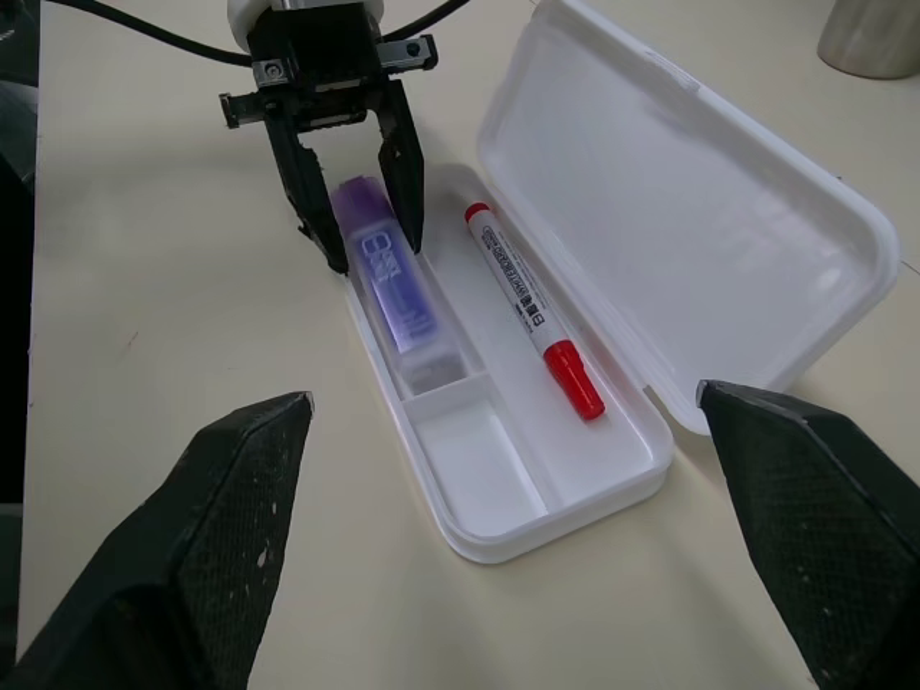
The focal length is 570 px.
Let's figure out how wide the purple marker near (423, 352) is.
29 millimetres.
